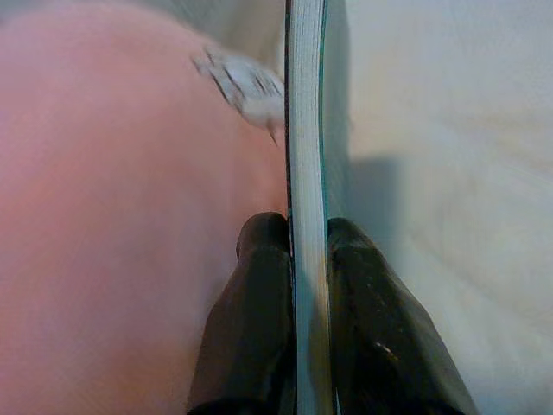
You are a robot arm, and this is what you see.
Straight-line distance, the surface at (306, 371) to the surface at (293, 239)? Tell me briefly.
My estimate is 2.7 cm.
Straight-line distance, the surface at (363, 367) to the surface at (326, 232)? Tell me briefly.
My estimate is 2.9 cm.
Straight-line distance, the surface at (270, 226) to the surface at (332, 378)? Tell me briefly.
My estimate is 3.4 cm.
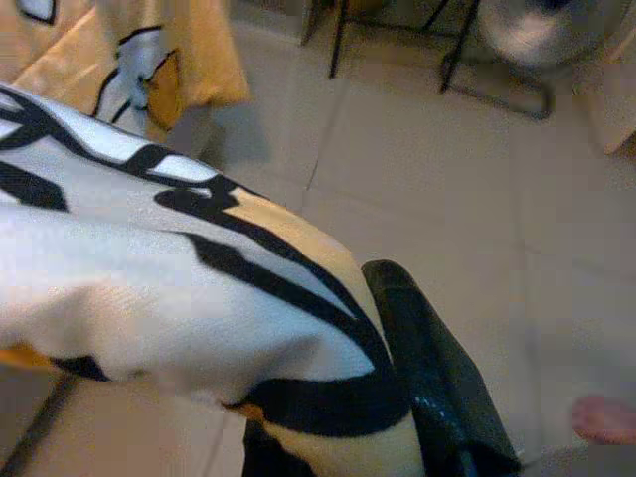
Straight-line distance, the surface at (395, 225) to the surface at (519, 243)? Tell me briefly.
My estimate is 29.2 cm.
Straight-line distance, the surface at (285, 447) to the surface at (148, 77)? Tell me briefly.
My estimate is 58.0 cm.
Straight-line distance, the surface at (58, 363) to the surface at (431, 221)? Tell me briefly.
My estimate is 89.8 cm.
